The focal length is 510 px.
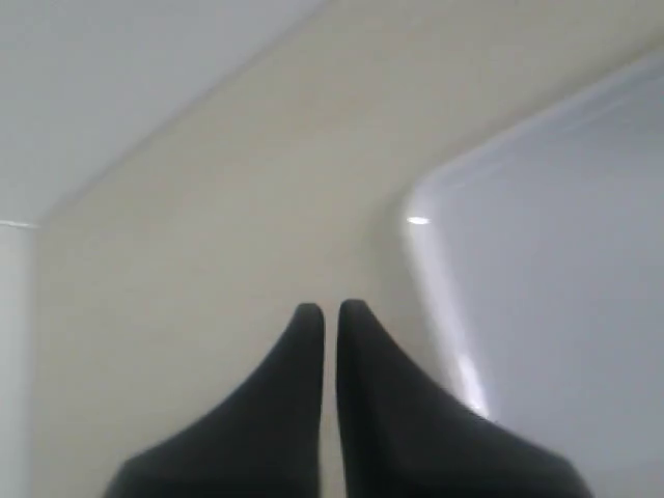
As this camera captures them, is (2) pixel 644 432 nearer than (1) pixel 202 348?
Yes

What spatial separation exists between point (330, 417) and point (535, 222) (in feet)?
0.559

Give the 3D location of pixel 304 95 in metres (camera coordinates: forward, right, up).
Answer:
(0.384, -0.019, 0.098)

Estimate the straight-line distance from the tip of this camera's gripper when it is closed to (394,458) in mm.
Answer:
63

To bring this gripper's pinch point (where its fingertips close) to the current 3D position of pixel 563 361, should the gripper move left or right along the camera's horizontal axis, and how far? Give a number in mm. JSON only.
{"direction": "right", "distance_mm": 113}

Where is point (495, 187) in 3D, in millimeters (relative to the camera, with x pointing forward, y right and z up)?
(285, 92, 22)

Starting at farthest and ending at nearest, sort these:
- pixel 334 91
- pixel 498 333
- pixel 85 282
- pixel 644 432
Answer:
pixel 85 282, pixel 334 91, pixel 498 333, pixel 644 432

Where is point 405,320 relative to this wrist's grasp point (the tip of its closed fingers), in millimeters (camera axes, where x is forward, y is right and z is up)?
(185, 43, -24)

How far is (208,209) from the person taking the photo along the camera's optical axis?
1.383 feet

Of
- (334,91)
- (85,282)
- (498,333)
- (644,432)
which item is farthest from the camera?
(85,282)

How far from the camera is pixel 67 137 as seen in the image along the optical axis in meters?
0.450

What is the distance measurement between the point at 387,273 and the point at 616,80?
160 millimetres

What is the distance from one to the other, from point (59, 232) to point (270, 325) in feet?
1.026

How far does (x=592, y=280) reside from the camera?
0.251 meters

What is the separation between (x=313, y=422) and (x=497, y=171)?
242mm

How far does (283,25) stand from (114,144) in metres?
0.197

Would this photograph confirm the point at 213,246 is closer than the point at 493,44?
No

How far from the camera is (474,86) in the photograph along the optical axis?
0.998 ft

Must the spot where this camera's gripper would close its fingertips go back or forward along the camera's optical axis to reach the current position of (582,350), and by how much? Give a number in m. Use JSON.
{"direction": "forward", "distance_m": 0.129}

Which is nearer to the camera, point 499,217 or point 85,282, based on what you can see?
point 499,217

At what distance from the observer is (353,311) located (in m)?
0.110

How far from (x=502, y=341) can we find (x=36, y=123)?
1.289 feet

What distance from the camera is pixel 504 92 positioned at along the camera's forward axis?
29.2 cm

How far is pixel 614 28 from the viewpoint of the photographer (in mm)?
263

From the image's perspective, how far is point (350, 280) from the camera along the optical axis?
330 mm

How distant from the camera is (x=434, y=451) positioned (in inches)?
2.31

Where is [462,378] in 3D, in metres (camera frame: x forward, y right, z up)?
(0.278, 0.072, -0.082)
